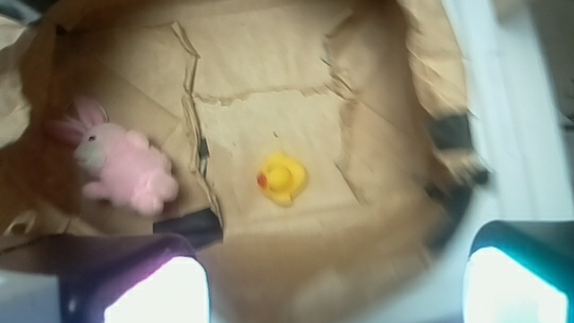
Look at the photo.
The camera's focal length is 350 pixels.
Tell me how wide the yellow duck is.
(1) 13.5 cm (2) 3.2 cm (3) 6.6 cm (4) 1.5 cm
(2) 3.2 cm
